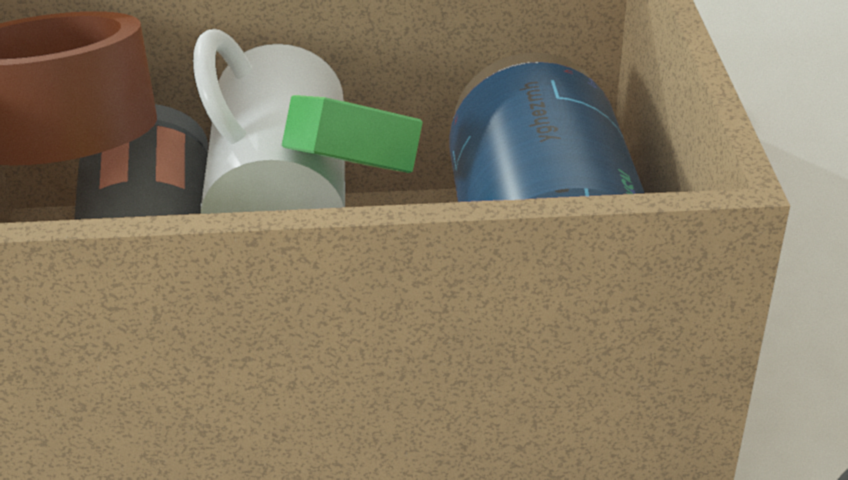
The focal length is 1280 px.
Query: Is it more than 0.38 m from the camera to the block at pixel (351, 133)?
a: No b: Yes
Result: b
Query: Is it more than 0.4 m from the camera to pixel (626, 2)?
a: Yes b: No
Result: a
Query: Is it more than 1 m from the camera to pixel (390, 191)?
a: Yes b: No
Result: b
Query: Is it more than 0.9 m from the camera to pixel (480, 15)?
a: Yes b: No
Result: b
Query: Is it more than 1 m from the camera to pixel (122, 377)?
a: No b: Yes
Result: a
